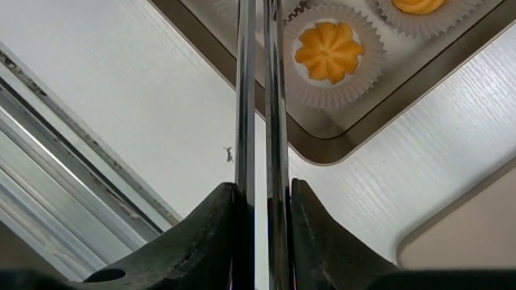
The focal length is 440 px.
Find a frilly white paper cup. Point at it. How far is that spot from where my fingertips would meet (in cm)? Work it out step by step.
Where the fingertips would meet: pixel (263, 190), depth ≈ 14.9 cm
Frilly white paper cup: pixel (317, 94), depth ≈ 29.4 cm
Forward = object depth - fingertip depth = 29.4 - 14.9 = 14.5 cm
Right of the fingertips ≈ 3.1 cm
Down from the fingertips ≈ -4.5 cm
Straight-line distance = √(forward² + right² + down²) = √(14.5² + 3.1² + (-4.5)²) = 15.5 cm
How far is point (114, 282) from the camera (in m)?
0.07
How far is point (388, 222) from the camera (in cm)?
34.5
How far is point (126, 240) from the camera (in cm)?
38.4
